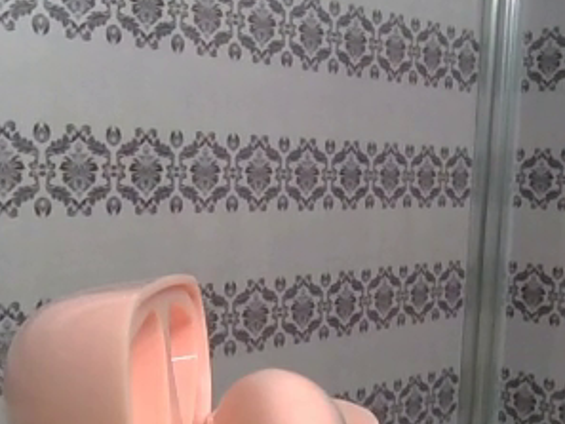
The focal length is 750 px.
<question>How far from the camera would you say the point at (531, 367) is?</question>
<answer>880mm</answer>
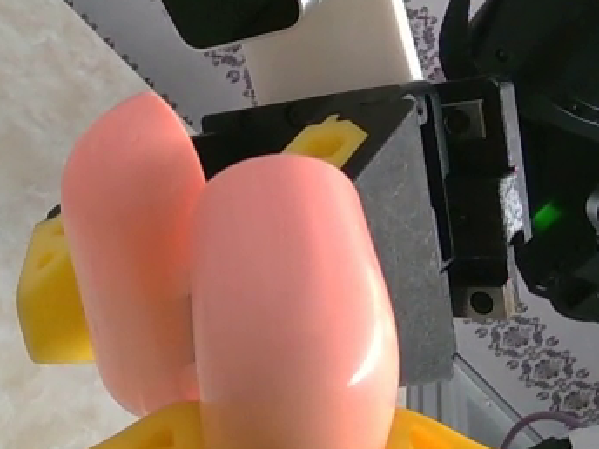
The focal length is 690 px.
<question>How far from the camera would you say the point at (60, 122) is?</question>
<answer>528mm</answer>
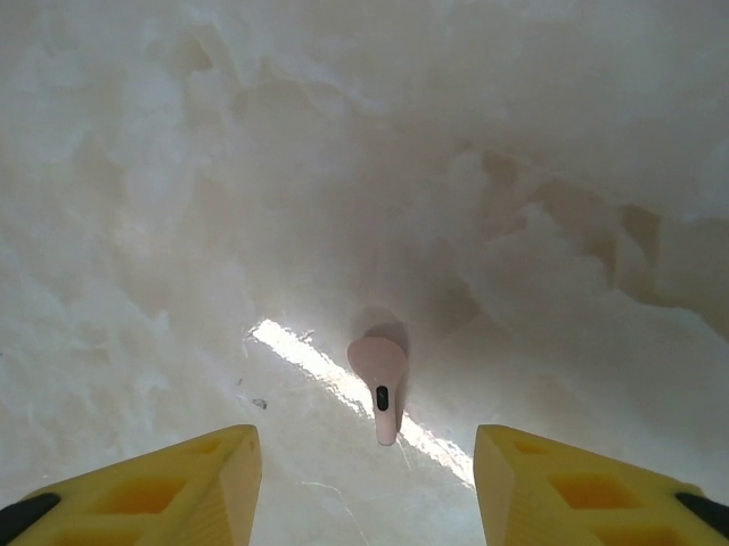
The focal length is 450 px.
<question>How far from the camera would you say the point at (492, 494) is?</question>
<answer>82mm</answer>
